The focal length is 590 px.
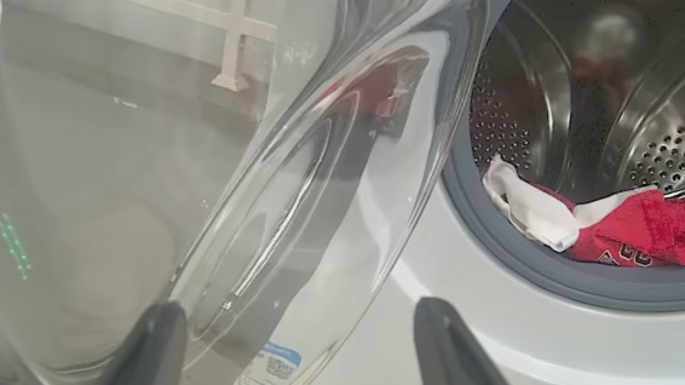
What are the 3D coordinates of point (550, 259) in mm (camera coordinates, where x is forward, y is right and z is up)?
(530, 185, -61)

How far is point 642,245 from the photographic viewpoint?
0.53 meters

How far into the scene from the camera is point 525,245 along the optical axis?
0.53 meters

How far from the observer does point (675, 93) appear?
2.423 feet

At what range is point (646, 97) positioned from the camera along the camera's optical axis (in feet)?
2.46

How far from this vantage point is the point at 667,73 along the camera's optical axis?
736 millimetres

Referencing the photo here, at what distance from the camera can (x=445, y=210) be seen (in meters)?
0.52

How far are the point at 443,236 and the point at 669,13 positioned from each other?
416 mm

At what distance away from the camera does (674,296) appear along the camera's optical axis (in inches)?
19.45

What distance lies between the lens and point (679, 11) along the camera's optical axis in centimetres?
71.0

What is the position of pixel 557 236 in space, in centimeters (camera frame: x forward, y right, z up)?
(54.7, 19.6, -4.2)

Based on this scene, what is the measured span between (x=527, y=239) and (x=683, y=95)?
0.34 m

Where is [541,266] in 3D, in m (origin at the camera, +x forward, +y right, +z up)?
(0.527, 0.177, -0.067)

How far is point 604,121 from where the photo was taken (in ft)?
2.53
